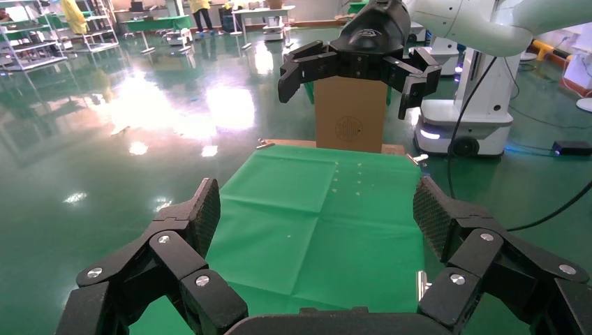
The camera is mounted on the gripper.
(1) Distance of the spot at pixel <445, 57> from the lens?
Solution: 154.8 inches
(2) Find the distance between the spot at pixel <311, 209> and the spot at pixel <498, 213>.
Solution: 55.0 inches
(3) Compute the norm of the vector from the spot at pixel <314, 237> to the spot at pixel <244, 220>.
Solution: 7.7 inches
(4) Compared with the spot at pixel <498, 213>, is the spot at pixel <246, 267> farther from the camera? (yes/no)
Solution: No
(5) I'm wondering how far the spot at pixel <285, 197> is from the spot at pixel <246, 267>.
Solution: 10.6 inches
(6) Which has the lower depth value, the spot at pixel <285, 197> or the spot at pixel <314, 237>?
Solution: The spot at pixel <314, 237>
